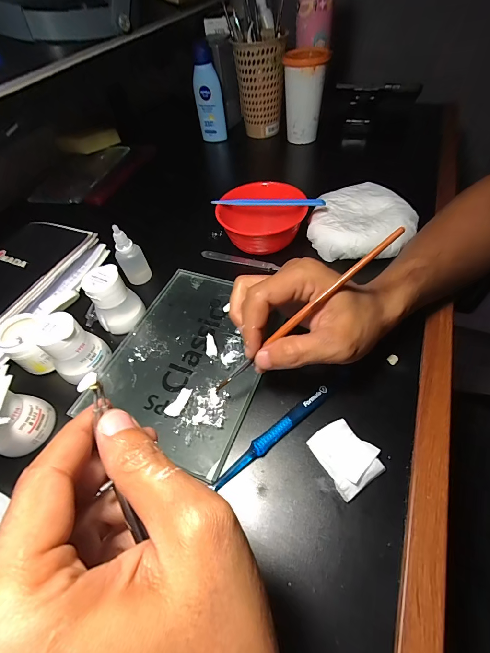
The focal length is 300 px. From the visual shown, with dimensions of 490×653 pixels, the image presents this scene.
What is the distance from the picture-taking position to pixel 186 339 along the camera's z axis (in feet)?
1.003

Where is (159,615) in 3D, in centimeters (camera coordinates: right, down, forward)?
(-2.3, 7.9, 8.1)

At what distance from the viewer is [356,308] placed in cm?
21.7

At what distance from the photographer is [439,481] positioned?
0.214 metres

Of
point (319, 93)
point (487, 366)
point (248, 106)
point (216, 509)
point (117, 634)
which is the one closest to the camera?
point (117, 634)

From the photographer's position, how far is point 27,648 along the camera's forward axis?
0.068 meters

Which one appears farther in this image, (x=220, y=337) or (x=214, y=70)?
(x=214, y=70)

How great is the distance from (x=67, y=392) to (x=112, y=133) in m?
0.571

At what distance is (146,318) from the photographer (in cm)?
33.0

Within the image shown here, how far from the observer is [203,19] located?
1.768ft

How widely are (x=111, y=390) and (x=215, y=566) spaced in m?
0.226

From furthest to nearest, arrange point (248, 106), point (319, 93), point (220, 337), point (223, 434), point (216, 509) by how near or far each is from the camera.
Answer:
point (248, 106) > point (319, 93) > point (220, 337) > point (223, 434) > point (216, 509)

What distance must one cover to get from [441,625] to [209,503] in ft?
0.601

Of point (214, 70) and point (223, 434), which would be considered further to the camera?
point (214, 70)

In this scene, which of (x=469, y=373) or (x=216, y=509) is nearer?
(x=216, y=509)

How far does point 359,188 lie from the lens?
15.17 inches

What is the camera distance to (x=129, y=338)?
315mm

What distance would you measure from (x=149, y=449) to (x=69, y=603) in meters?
0.048

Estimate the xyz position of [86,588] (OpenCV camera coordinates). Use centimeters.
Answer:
(-4.3, 7.1, 8.1)

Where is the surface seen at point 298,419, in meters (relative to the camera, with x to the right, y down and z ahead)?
(0.045, 0.078, 0.250)

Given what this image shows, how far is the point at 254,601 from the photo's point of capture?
9.4 cm

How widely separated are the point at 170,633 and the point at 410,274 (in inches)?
10.35

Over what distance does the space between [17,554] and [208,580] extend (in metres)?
0.054
